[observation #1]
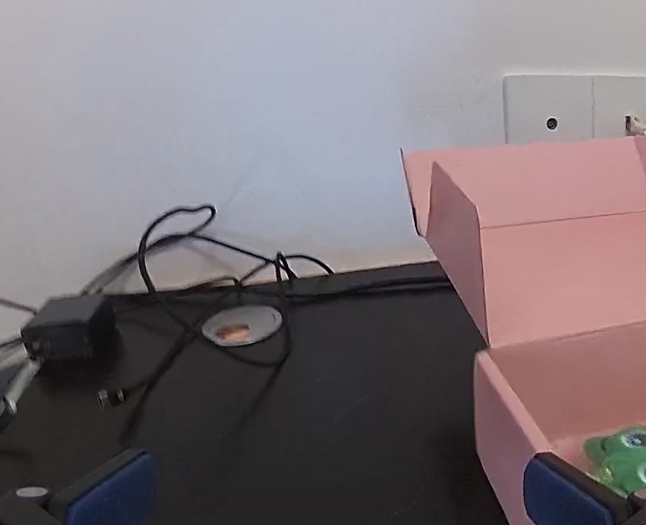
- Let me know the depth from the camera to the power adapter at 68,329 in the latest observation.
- 38.5cm from the camera.
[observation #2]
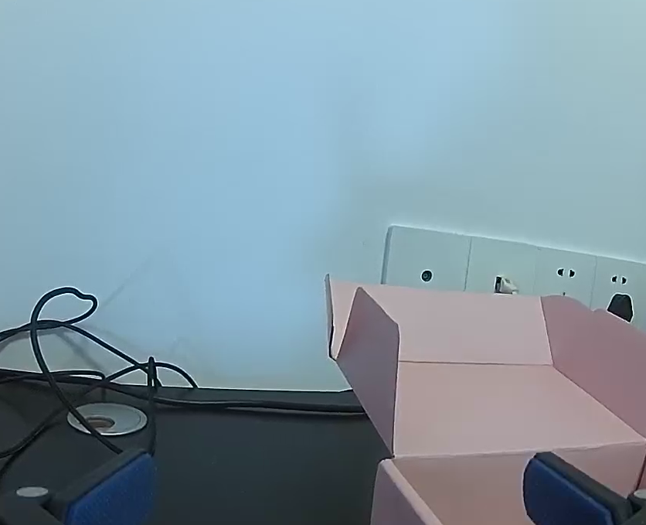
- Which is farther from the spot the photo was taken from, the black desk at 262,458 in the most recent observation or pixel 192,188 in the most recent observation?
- It would be pixel 192,188 in the most recent observation.
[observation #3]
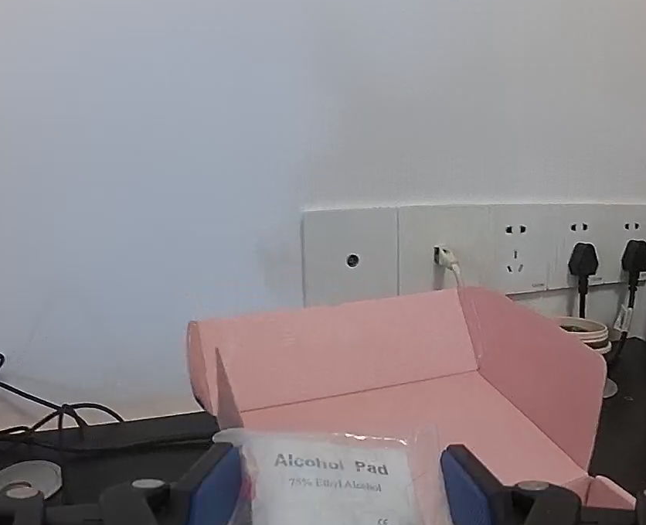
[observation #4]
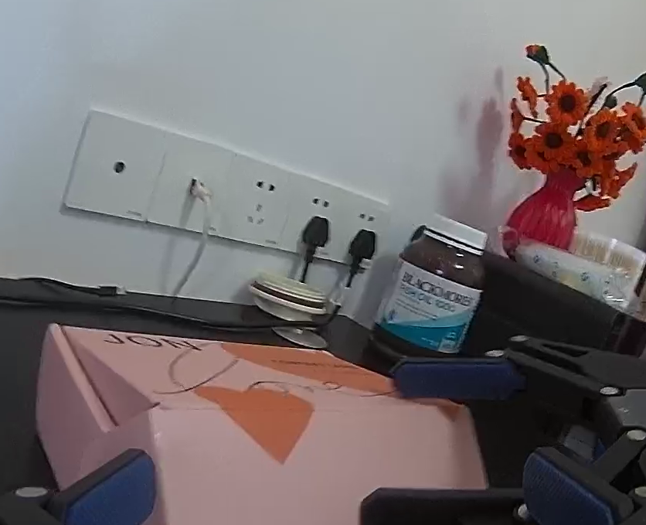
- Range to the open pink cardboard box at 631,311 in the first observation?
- 24.7cm.
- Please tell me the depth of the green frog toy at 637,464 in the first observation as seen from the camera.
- The depth is 20.1cm.
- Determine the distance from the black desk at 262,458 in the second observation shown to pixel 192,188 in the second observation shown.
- Around 24.3cm, point to point.
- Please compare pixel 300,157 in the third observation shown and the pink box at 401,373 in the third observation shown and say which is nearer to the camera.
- The nearer one is the pink box at 401,373 in the third observation shown.
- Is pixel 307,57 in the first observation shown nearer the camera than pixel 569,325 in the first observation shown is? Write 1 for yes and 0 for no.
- 0
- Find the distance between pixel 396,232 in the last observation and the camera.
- Depth: 77.6cm.
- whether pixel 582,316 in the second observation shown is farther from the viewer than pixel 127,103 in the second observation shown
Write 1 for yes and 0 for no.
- 0
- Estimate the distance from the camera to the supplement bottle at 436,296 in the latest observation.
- Around 57.7cm.
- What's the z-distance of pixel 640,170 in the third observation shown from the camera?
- It's 58.6cm away.
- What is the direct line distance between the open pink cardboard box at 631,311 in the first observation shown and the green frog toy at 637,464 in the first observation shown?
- That's roughly 7.7cm.
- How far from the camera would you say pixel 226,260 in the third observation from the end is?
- Depth: 50.5cm.
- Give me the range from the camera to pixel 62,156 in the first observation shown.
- It's 47.6cm away.
